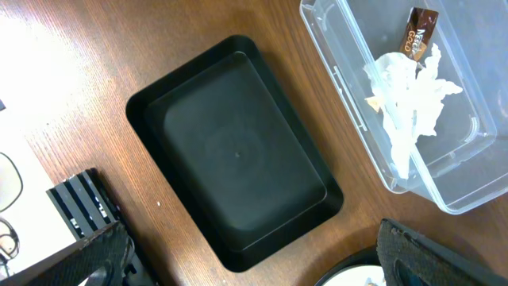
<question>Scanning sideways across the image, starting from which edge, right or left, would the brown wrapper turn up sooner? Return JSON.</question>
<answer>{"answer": "right"}</answer>
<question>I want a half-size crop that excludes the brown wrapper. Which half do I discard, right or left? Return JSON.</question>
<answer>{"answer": "right"}</answer>
